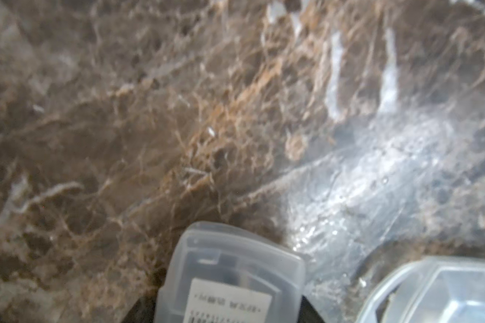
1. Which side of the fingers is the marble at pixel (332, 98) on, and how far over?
right: 35 millimetres
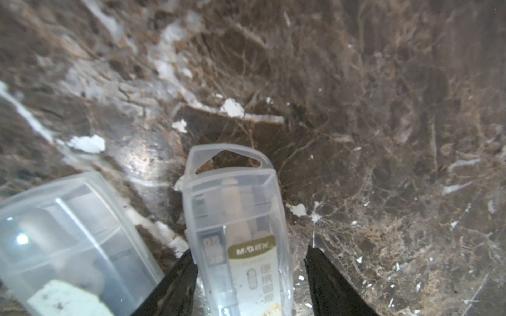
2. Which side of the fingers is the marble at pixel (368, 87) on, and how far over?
right: 55 millimetres
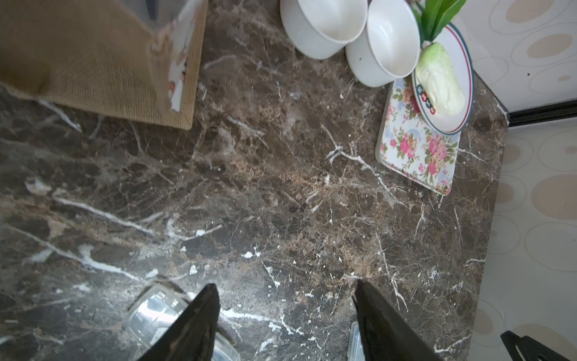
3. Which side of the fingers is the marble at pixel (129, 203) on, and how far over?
left: 155 millimetres
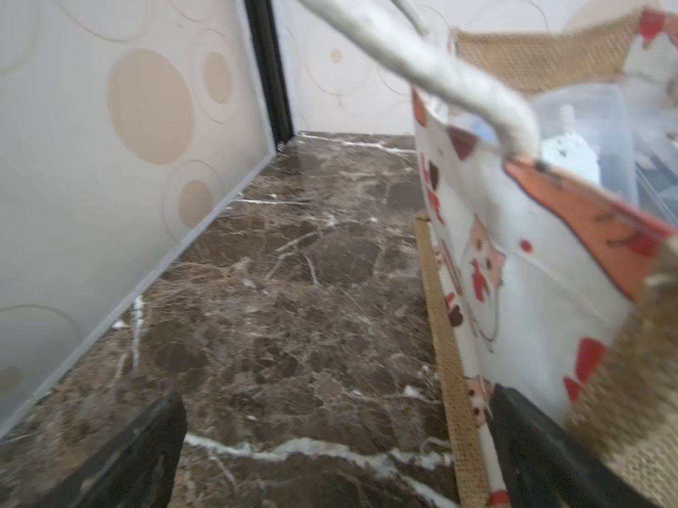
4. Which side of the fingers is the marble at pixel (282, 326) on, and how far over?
left: 40 millimetres
